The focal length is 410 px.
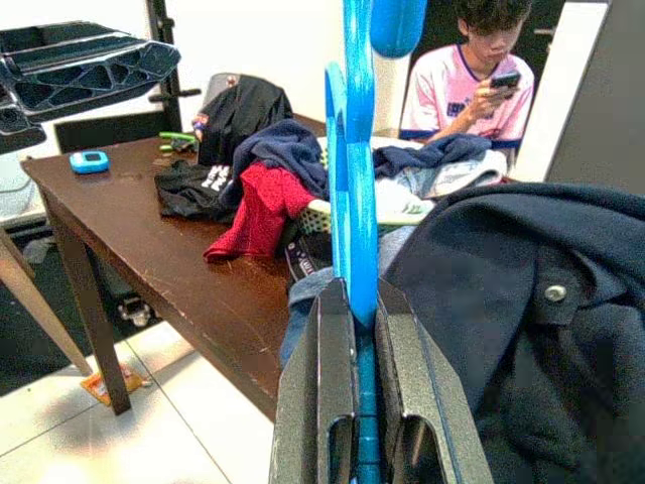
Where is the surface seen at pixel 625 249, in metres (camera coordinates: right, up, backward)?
(0.160, -0.006, -0.216)

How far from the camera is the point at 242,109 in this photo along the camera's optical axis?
662mm

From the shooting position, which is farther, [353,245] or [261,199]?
[261,199]

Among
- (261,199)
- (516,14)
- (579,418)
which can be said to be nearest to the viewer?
(579,418)

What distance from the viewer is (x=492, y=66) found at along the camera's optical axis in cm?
119.8

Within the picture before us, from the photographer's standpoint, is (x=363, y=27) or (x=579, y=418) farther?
(x=579, y=418)

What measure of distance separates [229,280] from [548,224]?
359 millimetres

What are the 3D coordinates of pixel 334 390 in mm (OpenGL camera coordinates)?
(2, -26, -69)

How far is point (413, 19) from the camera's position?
0.08 metres

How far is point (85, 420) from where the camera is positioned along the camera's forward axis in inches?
42.41

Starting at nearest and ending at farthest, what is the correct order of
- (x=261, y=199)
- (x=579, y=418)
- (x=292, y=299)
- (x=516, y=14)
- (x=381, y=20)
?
1. (x=381, y=20)
2. (x=579, y=418)
3. (x=292, y=299)
4. (x=261, y=199)
5. (x=516, y=14)

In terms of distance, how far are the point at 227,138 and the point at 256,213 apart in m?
0.20

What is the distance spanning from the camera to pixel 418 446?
0.218ft

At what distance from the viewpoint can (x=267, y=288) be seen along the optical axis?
474mm

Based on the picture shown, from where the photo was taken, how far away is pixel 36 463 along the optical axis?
98.1cm

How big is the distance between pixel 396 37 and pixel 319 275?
28.6 centimetres

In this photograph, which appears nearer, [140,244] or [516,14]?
[140,244]

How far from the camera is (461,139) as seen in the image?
526 mm

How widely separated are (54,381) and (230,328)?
3.560ft

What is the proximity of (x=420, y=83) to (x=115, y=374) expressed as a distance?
1193 mm

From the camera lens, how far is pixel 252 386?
0.37m

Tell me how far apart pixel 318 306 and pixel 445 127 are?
4.152 ft

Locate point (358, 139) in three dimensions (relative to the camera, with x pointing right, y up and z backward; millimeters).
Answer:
(7, 21, -86)
